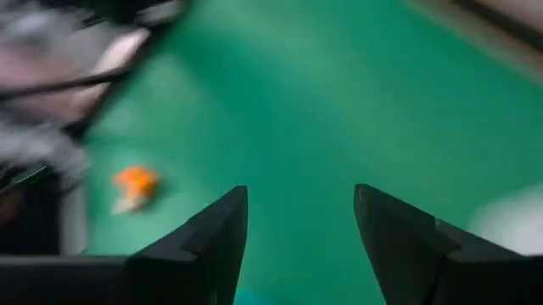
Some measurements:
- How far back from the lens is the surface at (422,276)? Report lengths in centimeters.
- Somewhere near 6.5 cm.
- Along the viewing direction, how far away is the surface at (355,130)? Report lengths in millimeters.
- About 315 mm from the camera.
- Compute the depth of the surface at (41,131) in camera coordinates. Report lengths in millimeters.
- Approximately 715 mm.
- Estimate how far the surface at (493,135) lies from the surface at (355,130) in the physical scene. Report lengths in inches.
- Estimated: 4.9 in.
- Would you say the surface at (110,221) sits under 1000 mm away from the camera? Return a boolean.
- true
